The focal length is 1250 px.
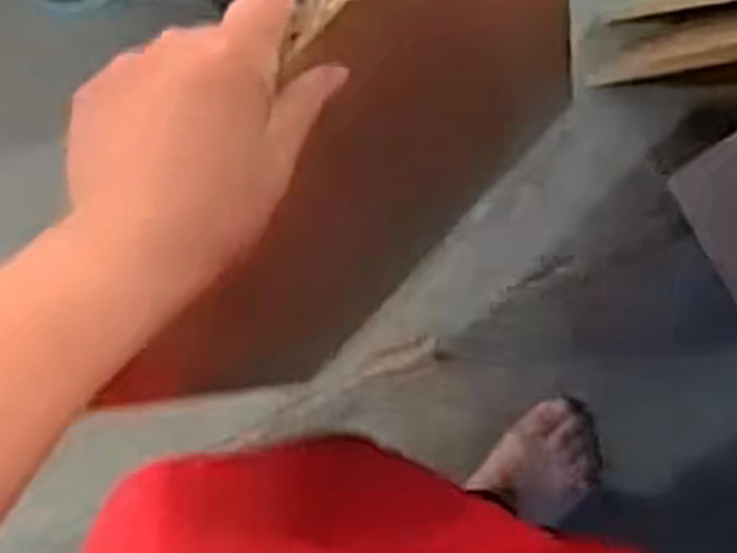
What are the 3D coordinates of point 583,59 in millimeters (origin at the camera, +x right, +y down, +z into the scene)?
(221, -223, 1283)

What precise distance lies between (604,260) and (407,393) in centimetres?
24.1

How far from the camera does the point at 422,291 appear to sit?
1.27 metres

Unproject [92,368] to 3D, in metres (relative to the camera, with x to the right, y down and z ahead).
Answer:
(-0.088, 0.029, 0.395)

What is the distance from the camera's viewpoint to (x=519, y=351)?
4.193ft

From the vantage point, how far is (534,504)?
1.25 m

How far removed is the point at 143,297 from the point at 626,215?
923mm

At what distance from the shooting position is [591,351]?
1.27 m

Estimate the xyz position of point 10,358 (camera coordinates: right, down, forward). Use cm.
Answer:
(-10.7, 2.5, 37.1)

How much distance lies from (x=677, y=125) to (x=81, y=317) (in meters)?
1.00

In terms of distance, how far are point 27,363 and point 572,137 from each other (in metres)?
0.95

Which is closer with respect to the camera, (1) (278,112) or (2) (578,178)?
(1) (278,112)

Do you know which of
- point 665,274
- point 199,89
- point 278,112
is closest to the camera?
point 199,89

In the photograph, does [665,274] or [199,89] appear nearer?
[199,89]

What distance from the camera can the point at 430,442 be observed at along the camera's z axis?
1.29 meters

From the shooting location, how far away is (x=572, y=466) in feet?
4.11

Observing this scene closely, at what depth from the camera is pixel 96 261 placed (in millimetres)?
387

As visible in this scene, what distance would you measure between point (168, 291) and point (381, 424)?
88.8 centimetres

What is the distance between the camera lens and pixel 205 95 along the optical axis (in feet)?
1.39

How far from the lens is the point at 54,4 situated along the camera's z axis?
117.6cm

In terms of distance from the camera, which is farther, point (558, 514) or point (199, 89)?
point (558, 514)

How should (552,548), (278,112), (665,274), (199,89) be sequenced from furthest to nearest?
(665,274) → (552,548) → (278,112) → (199,89)
